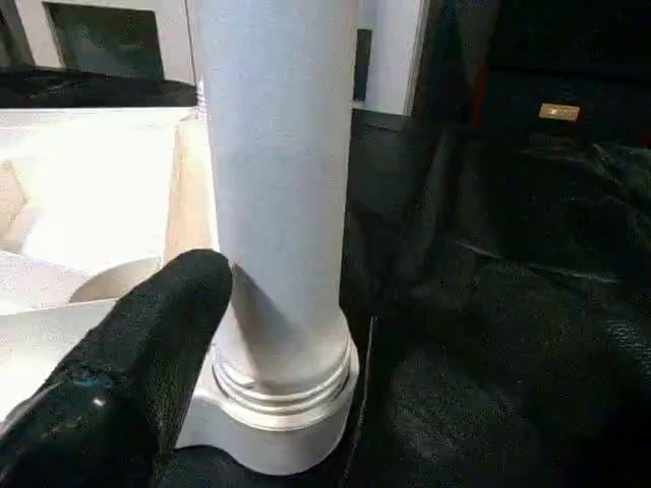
Operator: Say the depth of the ringed collar at pixel (286, 391). Report lengths in cm. Format: JSON
Robot: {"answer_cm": 13.4}
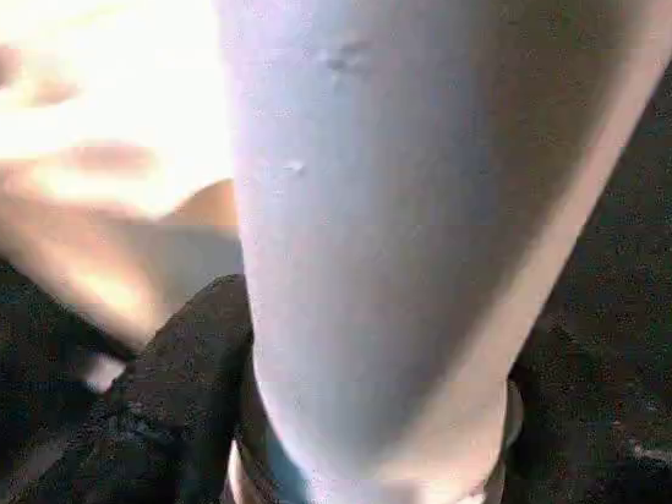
Operator: Say the depth of the point at (402, 469). Report lengths in cm. Format: JSON
Robot: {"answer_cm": 7.2}
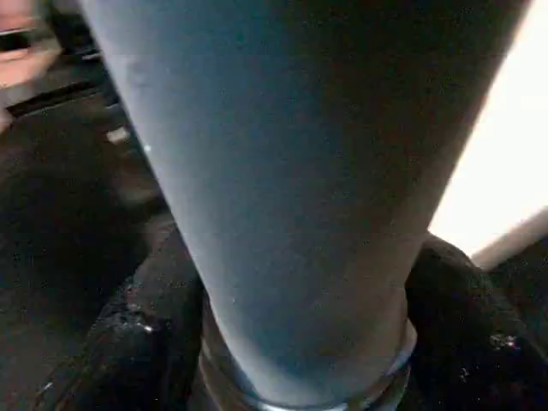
Operator: Say the depth of the leg at pixel (292, 172). Report lengths in cm. Format: JSON
Robot: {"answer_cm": 4.2}
